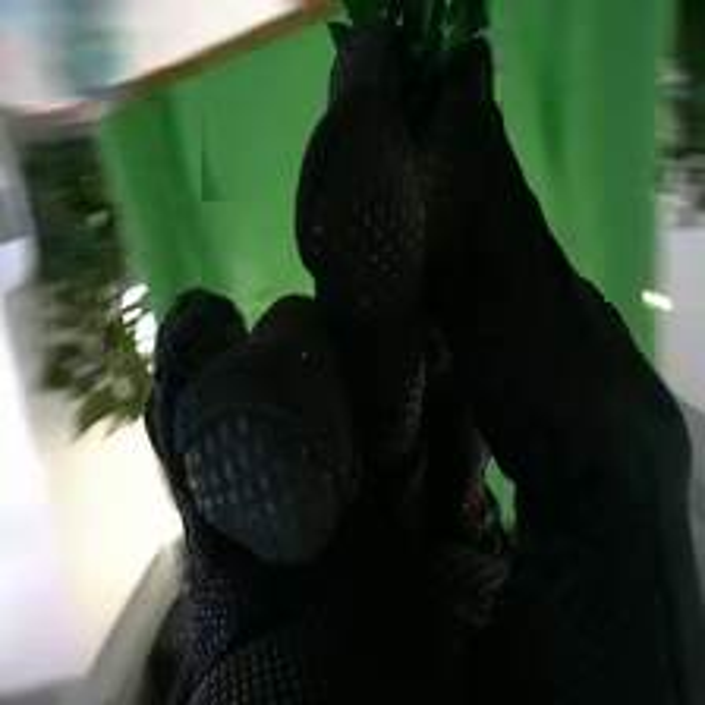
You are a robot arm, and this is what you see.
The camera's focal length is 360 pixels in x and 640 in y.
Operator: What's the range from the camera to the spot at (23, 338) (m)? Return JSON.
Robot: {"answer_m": 2.30}
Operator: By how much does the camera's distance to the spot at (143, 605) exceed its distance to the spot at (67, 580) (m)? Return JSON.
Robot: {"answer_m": 0.50}
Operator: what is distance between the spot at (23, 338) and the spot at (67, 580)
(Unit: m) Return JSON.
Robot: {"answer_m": 0.96}
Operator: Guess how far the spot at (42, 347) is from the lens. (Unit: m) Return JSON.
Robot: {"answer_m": 2.36}
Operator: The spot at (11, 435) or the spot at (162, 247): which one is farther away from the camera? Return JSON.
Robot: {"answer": "spot at (11, 435)"}
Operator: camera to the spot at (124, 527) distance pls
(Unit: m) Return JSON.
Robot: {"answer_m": 2.79}
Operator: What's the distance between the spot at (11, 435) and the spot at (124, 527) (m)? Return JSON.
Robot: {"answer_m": 0.80}
